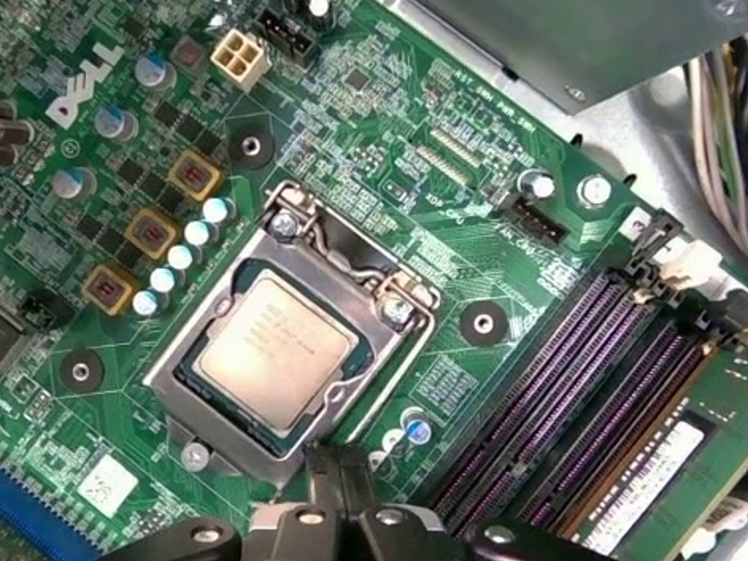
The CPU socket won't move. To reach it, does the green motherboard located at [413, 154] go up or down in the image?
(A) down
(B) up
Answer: (A)
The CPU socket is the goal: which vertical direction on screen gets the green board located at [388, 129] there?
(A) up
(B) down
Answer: (B)
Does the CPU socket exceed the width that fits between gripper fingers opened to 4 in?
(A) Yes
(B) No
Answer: (B)
